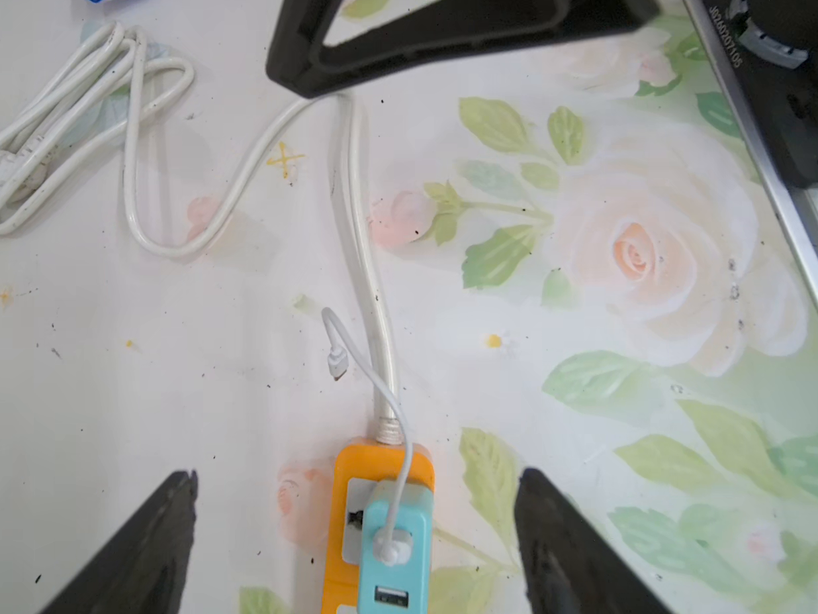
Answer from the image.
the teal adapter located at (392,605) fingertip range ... 10.2 cm
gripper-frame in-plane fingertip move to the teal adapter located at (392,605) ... right 1.2 cm and down 9.7 cm
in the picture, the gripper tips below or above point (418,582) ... above
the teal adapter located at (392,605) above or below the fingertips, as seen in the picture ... below
